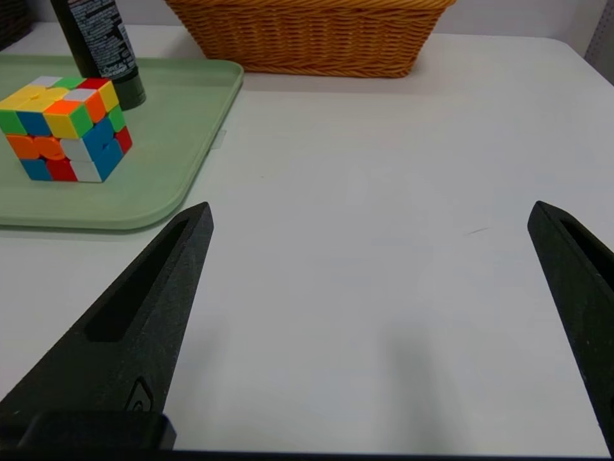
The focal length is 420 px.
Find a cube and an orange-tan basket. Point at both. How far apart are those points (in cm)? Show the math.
Cube: at (62, 128), depth ≈ 26.6 cm
Orange-tan basket: at (310, 34), depth ≈ 40.7 cm
Difference in the image plane ≈ 19.9 cm
Depth difference = 40.7 − 26.6 = 14.1 cm
Straight-line distance = √(difference in the image plane² + depth difference²) = √(19.9² + 14.1²) = 24.4 cm
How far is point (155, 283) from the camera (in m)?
0.09
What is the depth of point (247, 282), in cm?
23.4
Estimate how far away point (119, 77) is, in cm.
36.4
